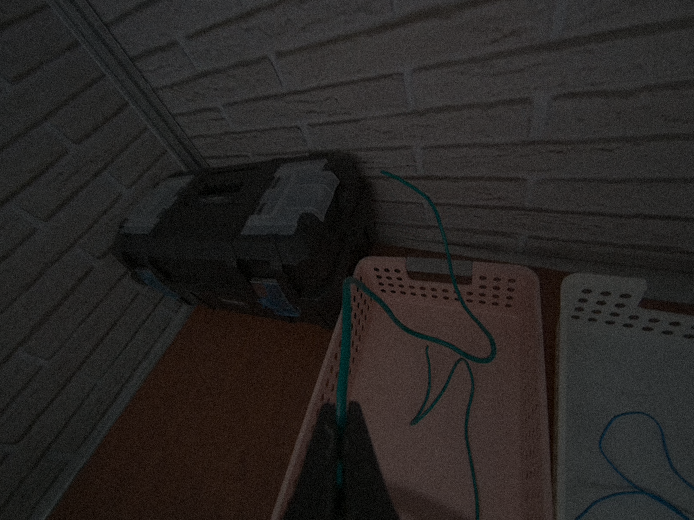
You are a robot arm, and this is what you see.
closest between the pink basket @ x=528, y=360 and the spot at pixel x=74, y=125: the pink basket @ x=528, y=360
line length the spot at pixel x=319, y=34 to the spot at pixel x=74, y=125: 42 centimeters
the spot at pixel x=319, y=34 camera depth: 33 centimeters
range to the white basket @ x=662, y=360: 30 centimeters
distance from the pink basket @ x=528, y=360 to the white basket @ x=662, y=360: 13 centimeters
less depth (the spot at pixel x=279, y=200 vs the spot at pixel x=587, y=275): the spot at pixel x=587, y=275
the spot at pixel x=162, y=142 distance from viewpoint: 56 centimeters
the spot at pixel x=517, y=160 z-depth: 34 centimeters
